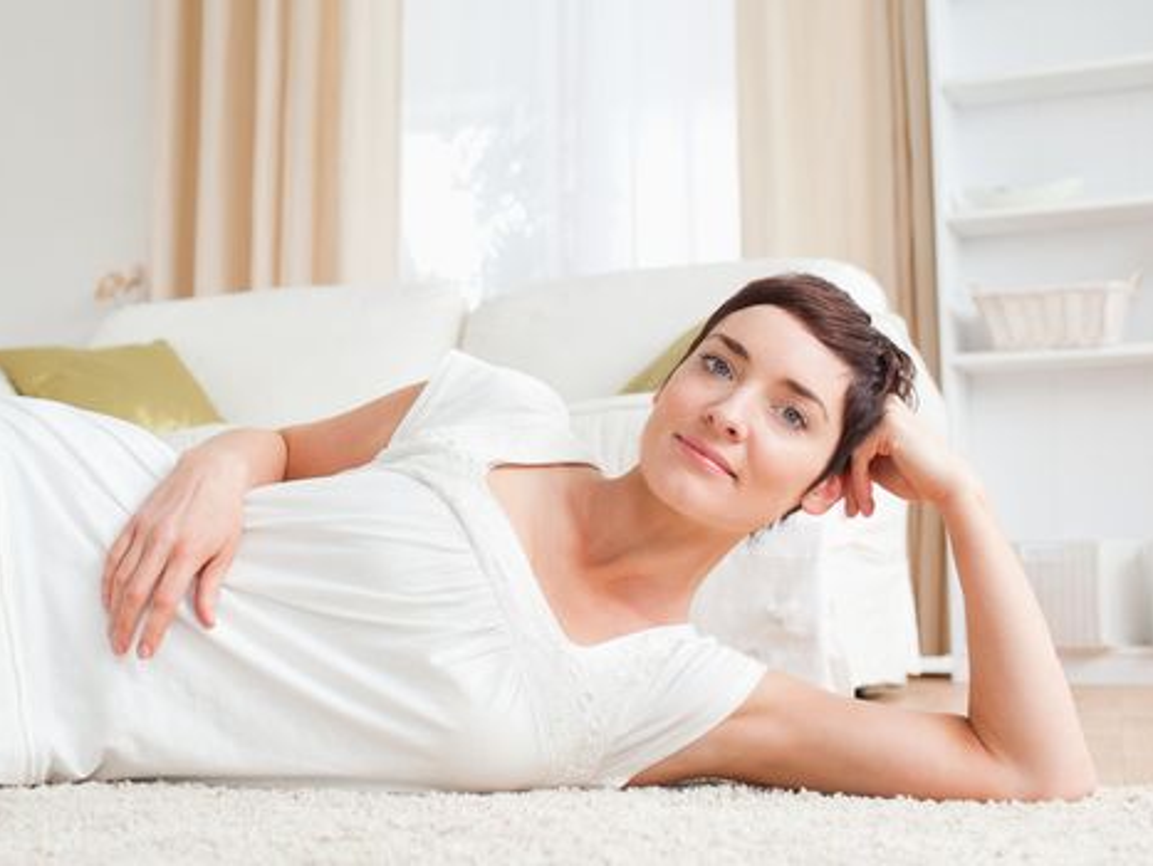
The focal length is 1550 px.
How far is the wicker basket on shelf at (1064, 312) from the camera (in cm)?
354.3
